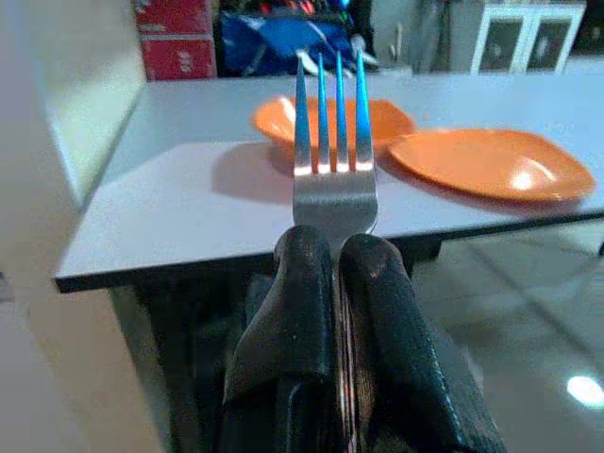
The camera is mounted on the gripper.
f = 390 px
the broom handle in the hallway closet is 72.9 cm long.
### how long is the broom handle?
72.9 cm

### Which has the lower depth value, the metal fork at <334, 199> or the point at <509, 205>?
metal fork at <334, 199>

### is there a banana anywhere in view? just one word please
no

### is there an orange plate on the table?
yes, there's an orange plate on the right side of the table.

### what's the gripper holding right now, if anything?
it's holding a metal fork with the tines pointing away from the camera.

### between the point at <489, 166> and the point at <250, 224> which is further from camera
point at <489, 166>

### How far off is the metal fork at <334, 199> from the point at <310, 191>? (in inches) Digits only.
0.3

